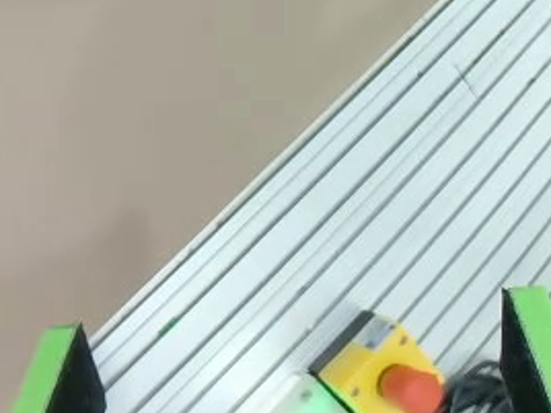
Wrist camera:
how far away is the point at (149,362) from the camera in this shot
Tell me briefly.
The camera is separated from the point at (149,362) by 22.4 inches.
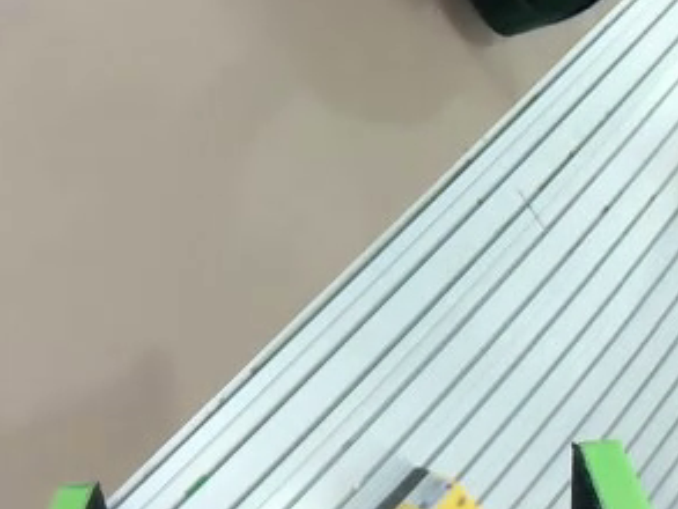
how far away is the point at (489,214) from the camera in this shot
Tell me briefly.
The camera is separated from the point at (489,214) by 26.2 inches.
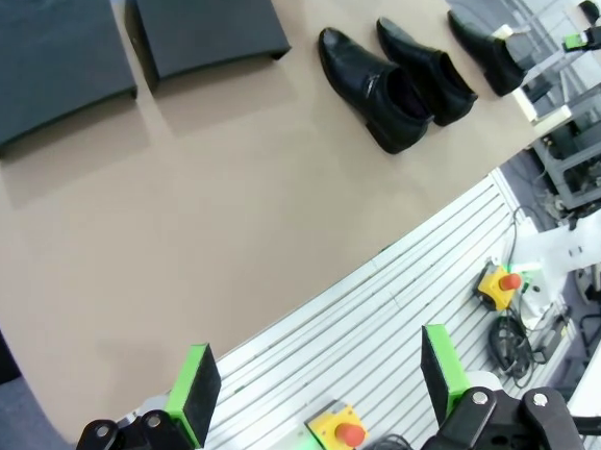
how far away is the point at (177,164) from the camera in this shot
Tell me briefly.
The camera is separated from the point at (177,164) by 19.7 inches.
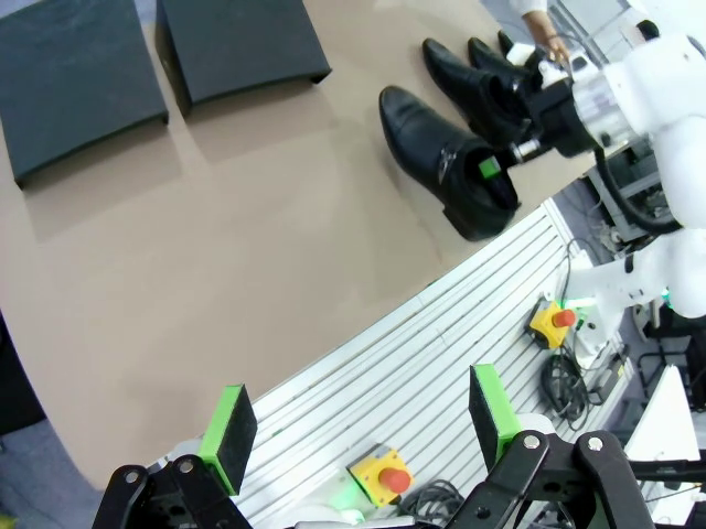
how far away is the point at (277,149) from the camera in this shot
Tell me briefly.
The camera is separated from the point at (277,149) by 21.4 inches.
